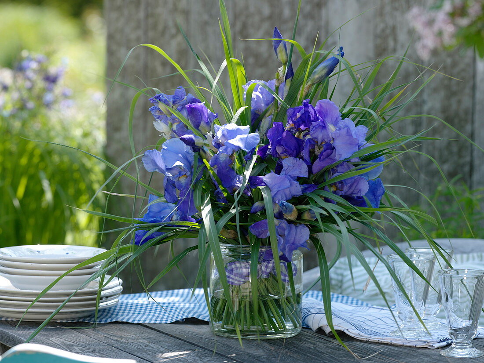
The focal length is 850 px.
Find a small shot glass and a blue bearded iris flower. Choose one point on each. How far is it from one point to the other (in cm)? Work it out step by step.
Small shot glass: at (411, 291), depth ≈ 143.7 cm
Blue bearded iris flower: at (174, 172), depth ≈ 135.1 cm
Offset across the image ≈ 43.8 cm
Depth offset = 143.7 - 135.1 = 8.6 cm
Total distance = sqrt(offset across the image^2 + depth offset^2) = sqrt(43.8^2 + 8.6^2) = 44.6 cm
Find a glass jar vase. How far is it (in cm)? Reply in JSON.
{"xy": [269, 296], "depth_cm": 141.7}
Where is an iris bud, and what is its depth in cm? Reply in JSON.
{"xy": [280, 47], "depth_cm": 139.0}
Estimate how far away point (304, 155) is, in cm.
136.3
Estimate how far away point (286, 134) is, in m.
1.358
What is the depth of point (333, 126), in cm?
135.2
